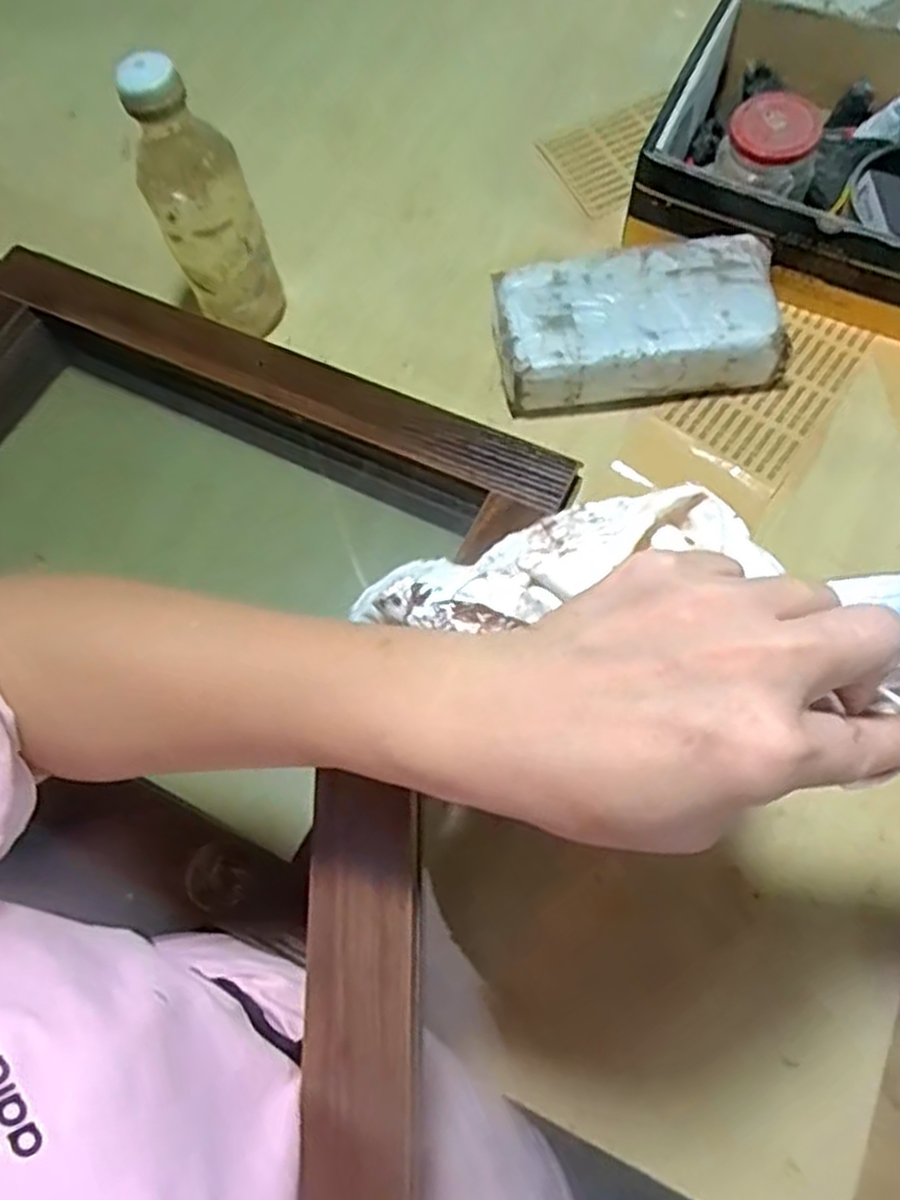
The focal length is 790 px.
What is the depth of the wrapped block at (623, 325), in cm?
60.9
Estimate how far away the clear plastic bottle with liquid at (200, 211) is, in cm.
56.0
